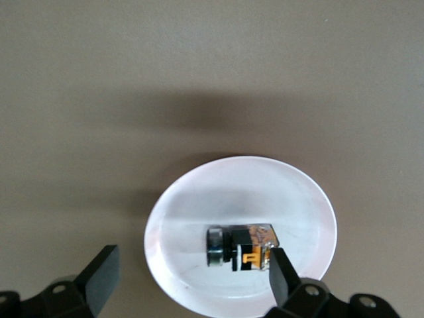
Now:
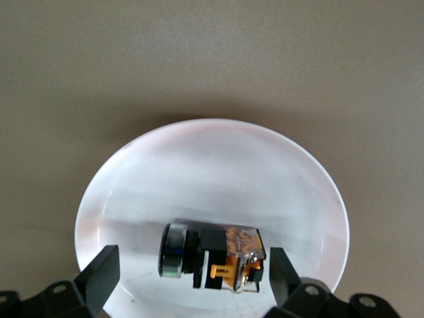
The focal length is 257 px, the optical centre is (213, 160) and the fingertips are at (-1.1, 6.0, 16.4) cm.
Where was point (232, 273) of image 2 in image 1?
[257, 258]
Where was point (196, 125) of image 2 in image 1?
[220, 161]
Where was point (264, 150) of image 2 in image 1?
[269, 170]
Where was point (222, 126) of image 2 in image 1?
[237, 159]
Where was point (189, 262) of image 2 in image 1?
[228, 254]
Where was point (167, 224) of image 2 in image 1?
[207, 229]
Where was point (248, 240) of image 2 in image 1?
[265, 233]
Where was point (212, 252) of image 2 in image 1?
[243, 246]
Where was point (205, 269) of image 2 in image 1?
[239, 258]
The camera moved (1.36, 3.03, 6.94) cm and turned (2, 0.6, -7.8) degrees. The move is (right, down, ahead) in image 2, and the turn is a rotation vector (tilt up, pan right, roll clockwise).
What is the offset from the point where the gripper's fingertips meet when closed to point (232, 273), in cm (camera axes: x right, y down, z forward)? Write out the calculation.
Same point in image 1: (257, 258)
Lens distortion: small
Without the rotation = (257, 258) rotated by (-2, -0.6, 7.8) degrees = (240, 273)
Shift in x = 240 - 232 = 8 px, too small to triangulate
Depth by eye ≈ 16.1 cm
Right of the camera = (x - centre x) × depth / focal length = (232 - 213) × 16.1 / 257 = 1.2 cm
Down from the camera = (y - centre y) × depth / focal length = (273 - 160) × 16.1 / 257 = 7.1 cm
From the fingertips = (right, down, depth) - fingertips = (1.2, 7.1, 16.1) - (-1.1, 6.0, 16.4) = (2.3, 1.1, -0.3) cm
Between the fingers? maybe
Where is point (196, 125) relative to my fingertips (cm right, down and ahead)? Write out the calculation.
Same point in image 1: (220, 161)
Lens distortion: small
Without the rotation = (220, 161) rotated by (-2, -0.6, 7.8) degrees = (217, 171)
Shift in y = 171 - 125 = 46 px
Pixels from centre = 171 - 160 = 11 px
Depth = (focal length × move down - pixels from centre × move ahead) / shift = (257 × 3.03 - 11 × 6.94) / 46 = (778.71 - 76.34) / 46 = 702.37 / 46 = 15.3 cm
Right of the camera = (x - centre x) × depth / focal length = (196 - 213) × 15.3 / 257 = -1.0 cm
Down from the camera = (y - centre y) × depth / focal length = (125 - 160) × 15.3 / 257 = -2.1 cm
From the fingertips = (right, down, depth) - fingertips = (-1.0, -2.1, 15.3) - (-1.1, 6.0, 16.4) = (0.1, -8.1, -1.1) cm
Between the fingers? no
